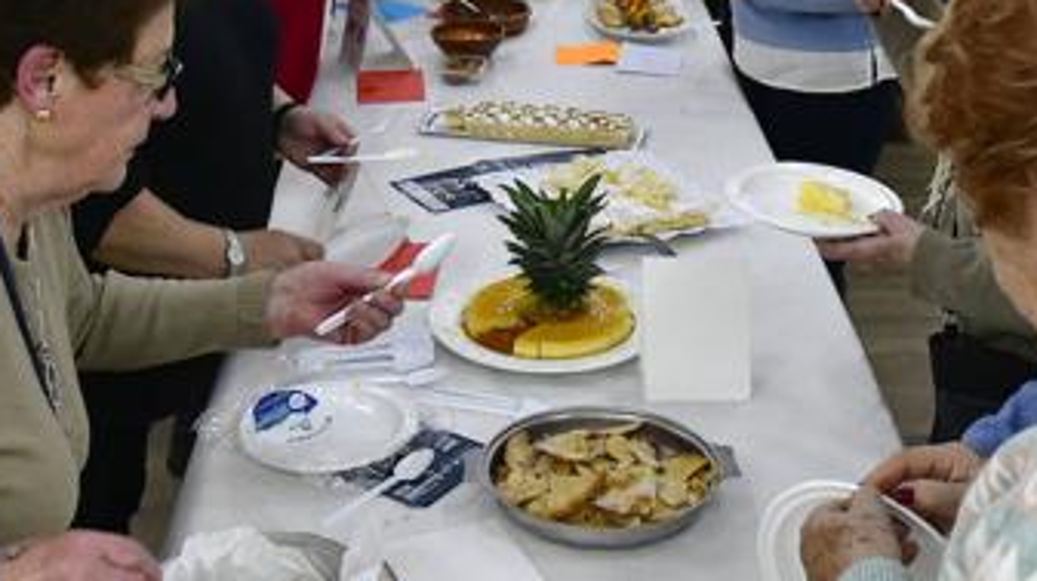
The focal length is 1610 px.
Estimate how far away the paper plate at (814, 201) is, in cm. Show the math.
Edges: (738, 175), (900, 212)
Physical size ≈ 23.6 cm
Size in the image = sqrt((900 - 738)^2 + (212 - 175)^2) = 166 px
Distance from the camera = focal length * physical size / size in the image = 1610 * 23.6 / 166 = 228.9 cm
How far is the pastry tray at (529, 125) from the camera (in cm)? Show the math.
Edges: (426, 117), (641, 134)
Physical size ≈ 34.5 cm
Size in the image = sqrt((641 - 426)^2 + (134 - 117)^2) = 216 px
Distance from the camera = focal length * physical size / size in the image = 1610 * 34.5 / 216 = 257.2 cm
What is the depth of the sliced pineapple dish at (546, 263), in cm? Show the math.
Edges: (547, 188), (547, 361)
Physical size ≈ 20.9 cm
Size in the image = 361 - 188 = 173 px
Distance from the camera = focal length * physical size / size in the image = 1610 * 20.9 / 173 = 194.5 cm
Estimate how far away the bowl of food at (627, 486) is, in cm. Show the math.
Edges: (485, 474), (735, 474)
Physical size ≈ 25.0 cm
Size in the image = 735 - 485 = 250 px
Distance from the camera = focal length * physical size / size in the image = 1610 * 25.0 / 250 = 161.0 cm
